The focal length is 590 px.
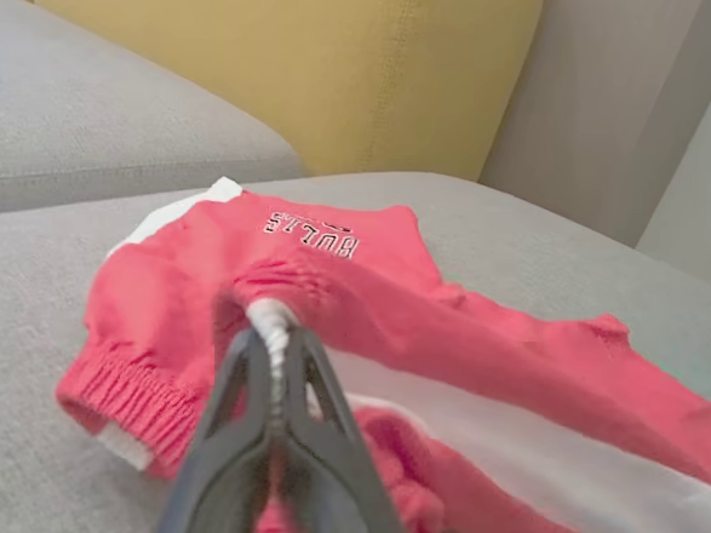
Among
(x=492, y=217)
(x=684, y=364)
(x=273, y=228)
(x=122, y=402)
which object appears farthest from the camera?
(x=492, y=217)

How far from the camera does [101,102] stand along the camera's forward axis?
621 mm

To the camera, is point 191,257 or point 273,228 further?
point 273,228

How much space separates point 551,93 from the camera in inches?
36.12

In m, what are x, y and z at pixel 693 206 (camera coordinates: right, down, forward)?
(0.518, -0.091, 0.989)

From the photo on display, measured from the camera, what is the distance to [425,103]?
784 mm

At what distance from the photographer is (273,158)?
2.362ft

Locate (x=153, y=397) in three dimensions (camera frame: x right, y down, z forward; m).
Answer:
(-0.059, 0.038, 0.164)

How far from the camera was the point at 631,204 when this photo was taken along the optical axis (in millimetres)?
932

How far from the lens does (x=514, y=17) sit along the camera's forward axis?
826 mm

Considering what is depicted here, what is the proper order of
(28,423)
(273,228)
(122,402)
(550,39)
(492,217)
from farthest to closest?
(550,39)
(492,217)
(273,228)
(28,423)
(122,402)

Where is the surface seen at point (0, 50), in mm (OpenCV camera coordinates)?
(-444, -275, 700)

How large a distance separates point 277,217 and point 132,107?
373mm

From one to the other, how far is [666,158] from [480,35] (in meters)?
0.35

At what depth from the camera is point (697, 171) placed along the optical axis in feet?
3.19

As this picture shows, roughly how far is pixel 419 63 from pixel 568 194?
328mm

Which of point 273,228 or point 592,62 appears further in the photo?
point 592,62

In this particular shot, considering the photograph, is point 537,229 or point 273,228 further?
point 537,229

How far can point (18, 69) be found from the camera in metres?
0.64

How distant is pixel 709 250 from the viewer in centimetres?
97.8

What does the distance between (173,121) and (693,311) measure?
1.732ft

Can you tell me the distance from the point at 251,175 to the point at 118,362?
525mm

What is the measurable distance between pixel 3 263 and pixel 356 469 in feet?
0.88
